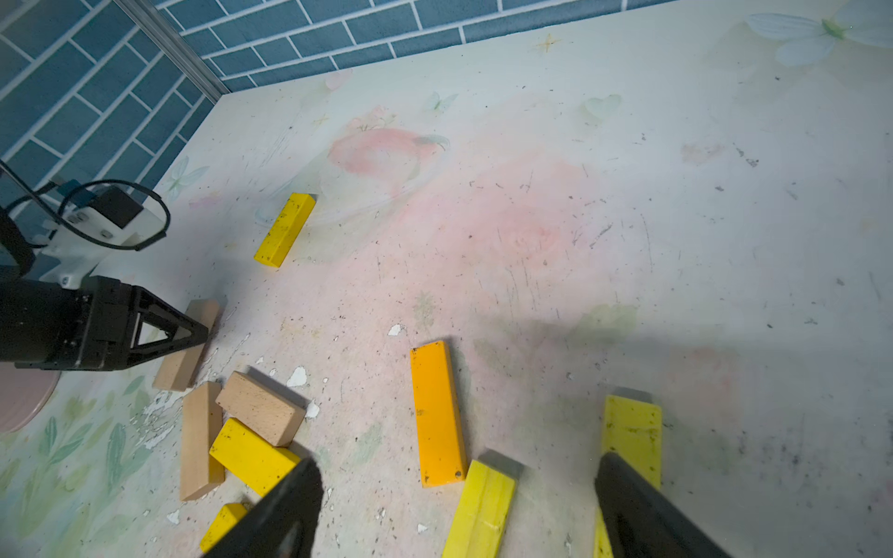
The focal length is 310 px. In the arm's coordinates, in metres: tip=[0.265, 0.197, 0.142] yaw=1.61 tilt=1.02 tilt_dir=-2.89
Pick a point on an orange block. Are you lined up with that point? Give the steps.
Orange block: pixel (436, 415)
Going straight down, the gripper lands at: (516, 475)
Gap right in the picture ~ -0.051 m
Gap up in the picture ~ 0.034 m
Picture right, in the arm's axes = (cos(yaw), sin(yaw)) = (cos(1.61), sin(1.61)) = (-0.039, 0.999)
Picture up, in the arm's axes = (-sin(yaw), cos(yaw)) = (-0.999, -0.039)
Move = gap right * picture right + gap up * picture up = -0.051 * (-0.039, 0.999) + 0.034 * (-0.999, -0.039) = (-0.032, -0.052) m
New position = tip + move = (0.265, 0.197) + (-0.032, -0.052) = (0.233, 0.145) m
Length of the move = sqrt((-0.032)**2 + (-0.052)**2) = 0.061 m
Lined up (within 0.02 m)? 0.061 >= 0.02, so no
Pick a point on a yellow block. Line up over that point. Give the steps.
Yellow block: pixel (483, 508)
Going straight down, the gripper lands at: (516, 475)
Gap right in the picture ~ -0.020 m
Gap up in the picture ~ -0.016 m
Picture right, in the arm's axes = (cos(yaw), sin(yaw)) = (cos(1.61), sin(1.61)) = (-0.039, 0.999)
Picture up, in the arm's axes = (-sin(yaw), cos(yaw)) = (-0.999, -0.039)
Move = gap right * picture right + gap up * picture up = -0.020 * (-0.039, 0.999) + (-0.016) * (-0.999, -0.039) = (0.017, -0.019) m
New position = tip + move = (0.265, 0.197) + (0.017, -0.019) = (0.282, 0.178) m
Length of the move = sqrt(0.017**2 + (-0.019)**2) = 0.025 m
Lined up already (within 0.02 m)? 0.025 >= 0.02, so no
